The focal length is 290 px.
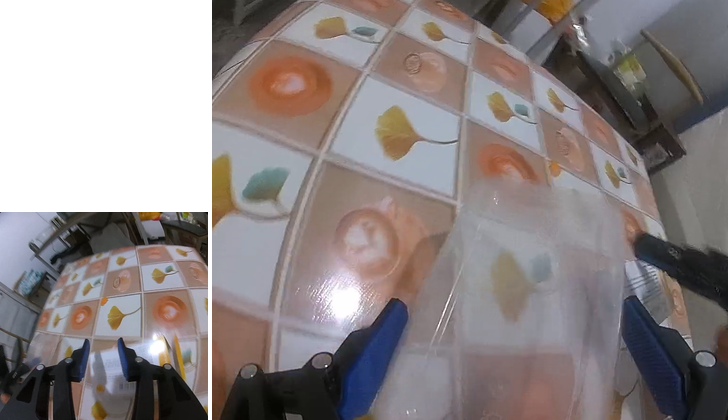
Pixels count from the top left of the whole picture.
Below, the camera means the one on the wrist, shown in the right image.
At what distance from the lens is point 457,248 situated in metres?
0.180

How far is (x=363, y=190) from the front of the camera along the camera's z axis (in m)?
0.166

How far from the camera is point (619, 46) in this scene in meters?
1.704

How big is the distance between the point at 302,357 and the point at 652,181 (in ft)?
6.496

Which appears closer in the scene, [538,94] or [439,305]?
[439,305]

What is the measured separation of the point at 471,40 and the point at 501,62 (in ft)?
0.167

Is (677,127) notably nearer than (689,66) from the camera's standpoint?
No

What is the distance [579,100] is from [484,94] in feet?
0.820

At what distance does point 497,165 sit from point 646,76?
1.826 m

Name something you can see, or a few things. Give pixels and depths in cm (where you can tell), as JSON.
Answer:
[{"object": "tiled table", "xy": [399, 134], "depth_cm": 20.2}, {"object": "clear plastic container", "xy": [528, 329]}]

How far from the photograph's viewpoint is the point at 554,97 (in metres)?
0.391

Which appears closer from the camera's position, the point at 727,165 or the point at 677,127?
the point at 727,165

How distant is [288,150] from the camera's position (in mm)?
147

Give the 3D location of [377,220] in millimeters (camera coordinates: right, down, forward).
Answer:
(-54, 6, 162)

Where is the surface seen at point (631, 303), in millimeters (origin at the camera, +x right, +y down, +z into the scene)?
(59, 35, 92)

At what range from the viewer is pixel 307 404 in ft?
0.180

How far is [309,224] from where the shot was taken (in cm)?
13.7

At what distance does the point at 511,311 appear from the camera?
175mm
